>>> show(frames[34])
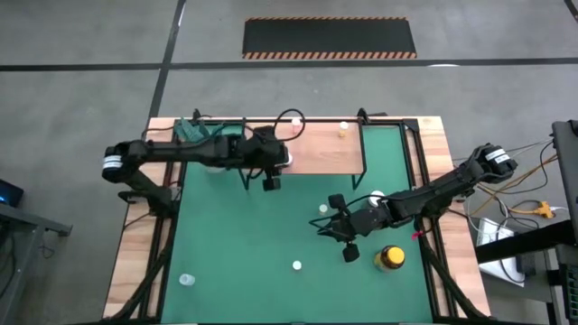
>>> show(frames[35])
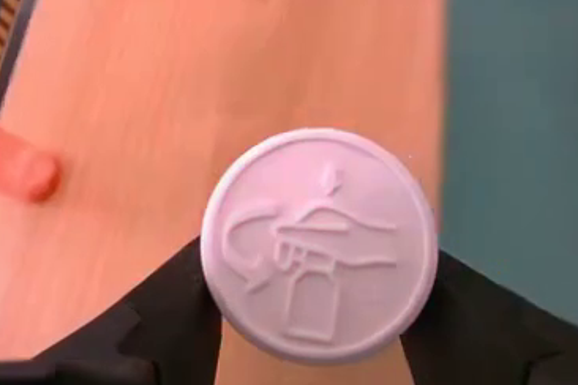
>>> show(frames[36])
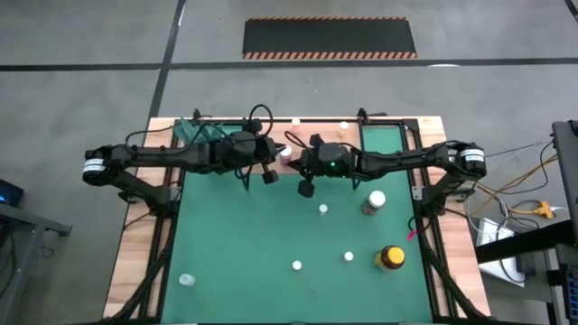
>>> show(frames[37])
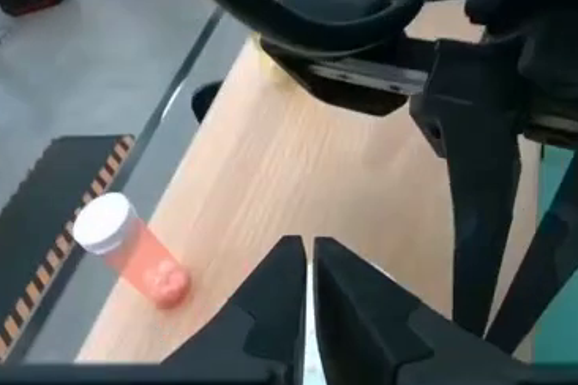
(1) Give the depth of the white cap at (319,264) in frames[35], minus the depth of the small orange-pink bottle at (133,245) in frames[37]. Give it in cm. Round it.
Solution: -13
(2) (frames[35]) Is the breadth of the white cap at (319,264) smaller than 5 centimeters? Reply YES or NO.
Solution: YES.
